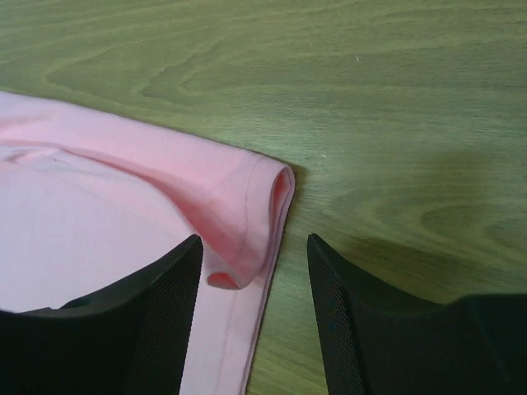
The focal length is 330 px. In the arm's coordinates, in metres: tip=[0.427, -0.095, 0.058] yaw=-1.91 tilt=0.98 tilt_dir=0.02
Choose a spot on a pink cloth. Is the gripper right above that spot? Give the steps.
Pink cloth: pixel (104, 191)
Where the gripper would land: (290, 234)
Gap right in the image ≈ -0.161 m
Gap up in the image ≈ 0.029 m
Image right, in the arm's axes = (cos(yaw), sin(yaw)) = (cos(-1.91), sin(-1.91)) = (-0.333, -0.943)
Image up, in the arm's axes = (-sin(yaw), cos(yaw)) = (0.943, -0.333)
Move = gap right * image right + gap up * image up = -0.161 * (-0.333, -0.943) + 0.029 * (0.943, -0.333) = (0.081, 0.142) m
New position = tip + move = (0.427, -0.095) + (0.081, 0.142) = (0.508, 0.047) m
Distance to move = sqrt(0.081^2 + 0.142^2) = 0.163 m
Lined up (within 0.02 m)? 0.163 >= 0.02, so no
